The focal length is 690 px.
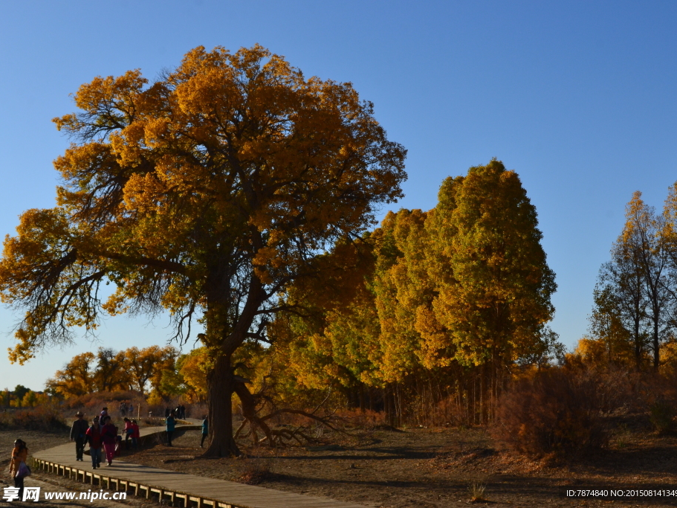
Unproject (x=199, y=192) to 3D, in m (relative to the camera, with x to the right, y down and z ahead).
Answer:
(-4.10, -1.82, 20.29)

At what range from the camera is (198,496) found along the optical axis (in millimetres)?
13564

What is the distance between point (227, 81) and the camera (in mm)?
19117

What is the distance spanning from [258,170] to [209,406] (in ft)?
26.1

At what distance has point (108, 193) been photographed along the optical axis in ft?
71.7

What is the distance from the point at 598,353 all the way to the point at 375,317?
13620 mm

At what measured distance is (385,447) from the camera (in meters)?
23.9

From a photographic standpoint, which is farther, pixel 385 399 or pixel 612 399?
pixel 385 399

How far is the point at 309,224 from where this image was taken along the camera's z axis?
20.2 metres

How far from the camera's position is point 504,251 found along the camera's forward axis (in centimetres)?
2680

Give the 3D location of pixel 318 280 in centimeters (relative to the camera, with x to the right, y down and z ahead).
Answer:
(-62, 81, 2137)

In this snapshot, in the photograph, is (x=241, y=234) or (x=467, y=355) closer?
(x=241, y=234)

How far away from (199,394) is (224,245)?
43635mm

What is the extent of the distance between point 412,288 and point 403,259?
2346 millimetres

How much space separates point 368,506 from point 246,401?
1201cm

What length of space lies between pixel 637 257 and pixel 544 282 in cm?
1130

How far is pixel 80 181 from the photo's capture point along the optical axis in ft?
71.0

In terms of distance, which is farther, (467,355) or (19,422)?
(19,422)

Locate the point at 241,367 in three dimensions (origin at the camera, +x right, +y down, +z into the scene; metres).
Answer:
(-3.34, 3.91, 23.78)

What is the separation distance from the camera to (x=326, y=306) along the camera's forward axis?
21603 millimetres

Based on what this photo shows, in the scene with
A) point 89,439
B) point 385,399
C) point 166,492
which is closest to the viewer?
point 166,492

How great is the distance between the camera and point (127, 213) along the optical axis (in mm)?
21929

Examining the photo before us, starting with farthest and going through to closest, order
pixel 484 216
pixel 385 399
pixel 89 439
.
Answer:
pixel 385 399 > pixel 484 216 > pixel 89 439
